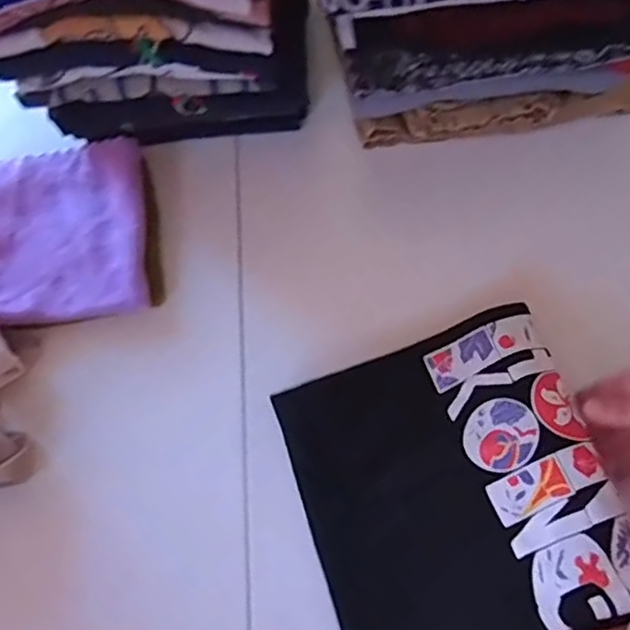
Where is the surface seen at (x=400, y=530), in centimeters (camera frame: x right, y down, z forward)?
(6.6, 15.8, 46.0)

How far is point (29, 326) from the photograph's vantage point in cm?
58.9

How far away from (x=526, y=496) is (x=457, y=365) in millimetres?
118

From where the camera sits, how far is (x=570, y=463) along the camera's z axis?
436 mm

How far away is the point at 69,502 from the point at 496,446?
14.29 inches

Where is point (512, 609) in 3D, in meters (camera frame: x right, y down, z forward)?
(0.138, 0.203, 0.422)

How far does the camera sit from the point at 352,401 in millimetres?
519

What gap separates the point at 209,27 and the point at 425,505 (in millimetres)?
388

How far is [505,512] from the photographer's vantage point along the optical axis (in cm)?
44.8

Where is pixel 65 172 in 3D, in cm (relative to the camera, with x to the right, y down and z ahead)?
(-21.5, -12.6, 61.6)

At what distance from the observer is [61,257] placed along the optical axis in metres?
0.60

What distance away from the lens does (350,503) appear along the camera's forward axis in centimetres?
47.7

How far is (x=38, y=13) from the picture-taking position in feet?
1.56

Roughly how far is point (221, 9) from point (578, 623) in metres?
0.47

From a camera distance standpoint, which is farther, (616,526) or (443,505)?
(443,505)

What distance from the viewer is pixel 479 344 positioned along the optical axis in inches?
19.95

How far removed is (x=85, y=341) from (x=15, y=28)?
0.25 metres

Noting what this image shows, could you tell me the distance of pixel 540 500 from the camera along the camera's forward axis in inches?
17.26

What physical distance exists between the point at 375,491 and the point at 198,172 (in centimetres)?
34.5

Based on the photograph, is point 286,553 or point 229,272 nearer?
point 286,553

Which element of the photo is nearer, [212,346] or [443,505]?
[443,505]

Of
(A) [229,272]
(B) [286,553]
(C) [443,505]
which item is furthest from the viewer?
(A) [229,272]

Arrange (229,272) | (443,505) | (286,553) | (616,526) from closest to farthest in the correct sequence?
1. (616,526)
2. (443,505)
3. (286,553)
4. (229,272)
